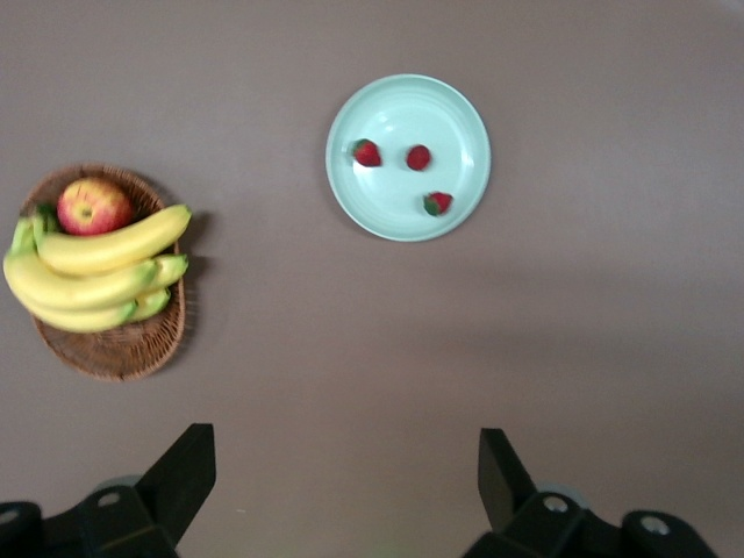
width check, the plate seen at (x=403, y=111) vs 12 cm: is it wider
Yes.
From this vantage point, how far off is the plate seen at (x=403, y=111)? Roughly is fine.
56 cm.
